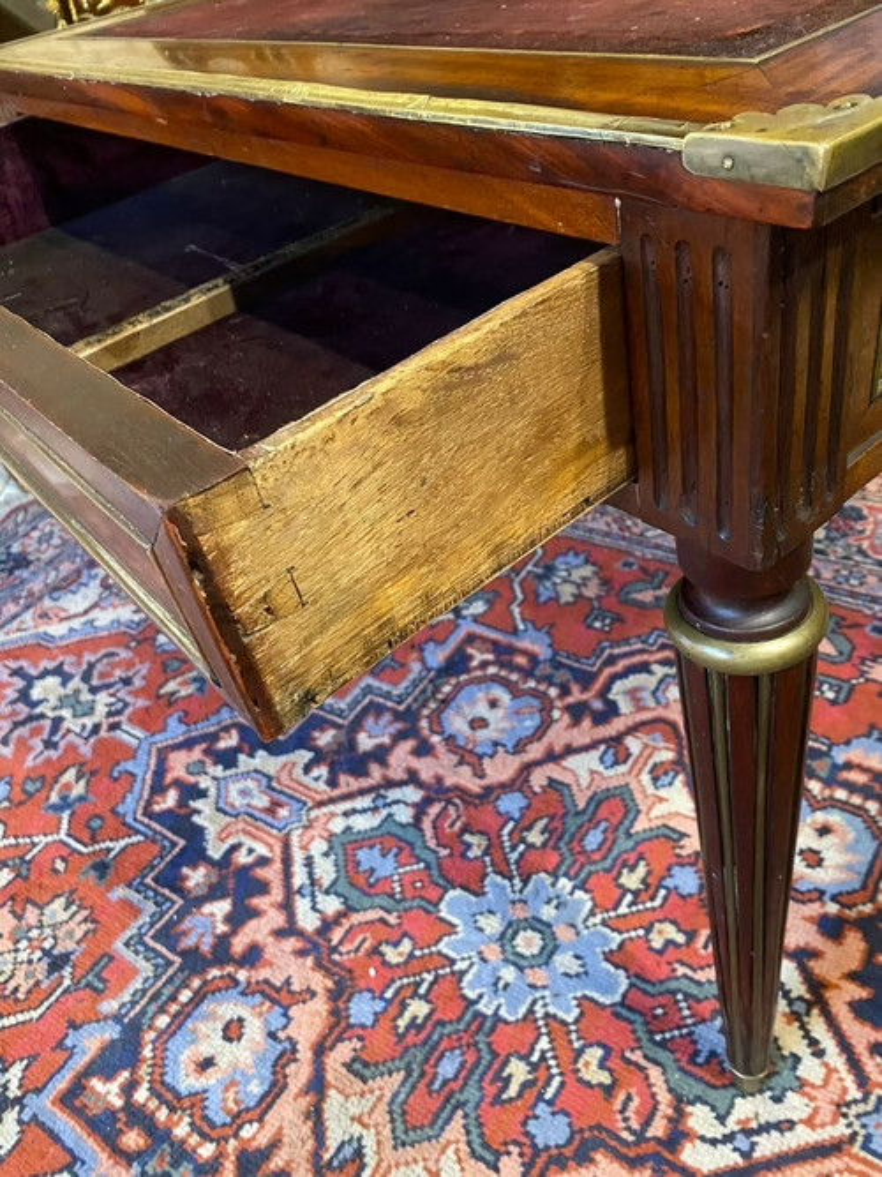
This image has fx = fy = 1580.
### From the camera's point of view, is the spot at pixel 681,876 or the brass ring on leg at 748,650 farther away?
The spot at pixel 681,876.

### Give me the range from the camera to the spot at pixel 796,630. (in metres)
About 0.843 m.

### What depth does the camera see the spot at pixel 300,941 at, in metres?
About 1.242 m.

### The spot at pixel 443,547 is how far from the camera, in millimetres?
About 744 mm.

